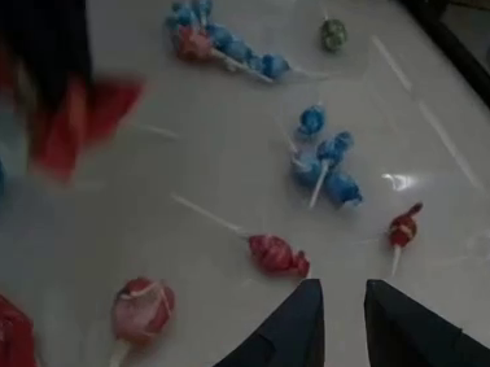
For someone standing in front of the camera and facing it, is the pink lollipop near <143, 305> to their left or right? Right.
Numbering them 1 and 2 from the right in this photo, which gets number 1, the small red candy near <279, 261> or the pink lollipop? The small red candy.
